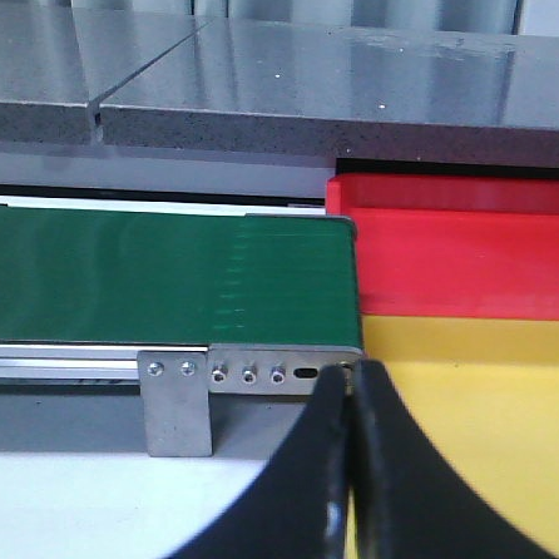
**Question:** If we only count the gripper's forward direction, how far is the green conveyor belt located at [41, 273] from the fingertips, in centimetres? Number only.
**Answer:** 22.5

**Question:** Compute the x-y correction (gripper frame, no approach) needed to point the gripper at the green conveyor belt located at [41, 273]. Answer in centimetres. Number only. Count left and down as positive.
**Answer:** [18.0, 6.9]

